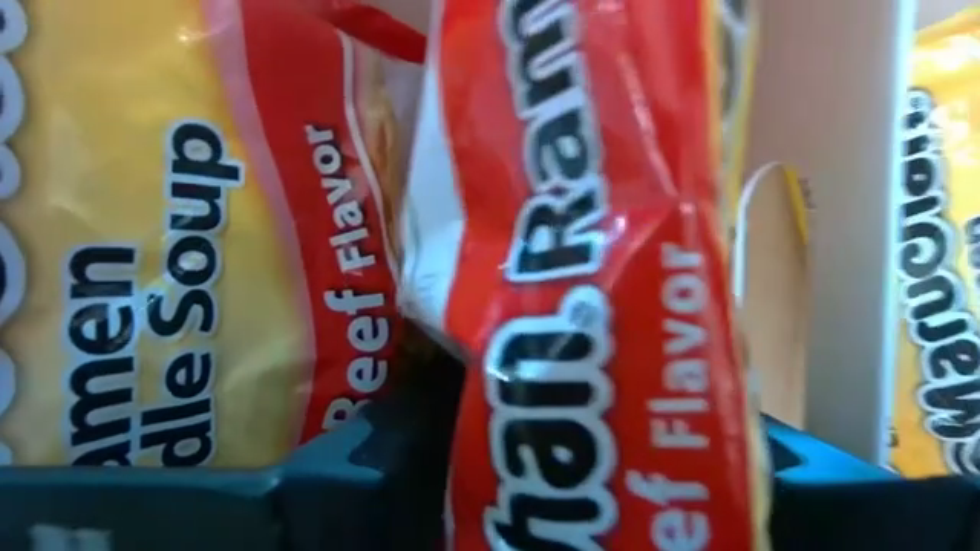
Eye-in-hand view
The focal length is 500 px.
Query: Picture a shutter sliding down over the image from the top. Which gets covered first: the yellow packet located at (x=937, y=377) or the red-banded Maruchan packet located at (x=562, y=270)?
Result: The red-banded Maruchan packet
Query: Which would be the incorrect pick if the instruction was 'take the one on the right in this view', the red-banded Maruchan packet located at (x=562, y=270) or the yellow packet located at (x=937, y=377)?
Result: The red-banded Maruchan packet
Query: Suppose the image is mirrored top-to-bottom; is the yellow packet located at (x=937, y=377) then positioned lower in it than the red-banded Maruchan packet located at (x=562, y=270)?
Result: No
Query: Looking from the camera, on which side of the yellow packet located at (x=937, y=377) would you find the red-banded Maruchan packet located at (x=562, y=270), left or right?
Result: Left
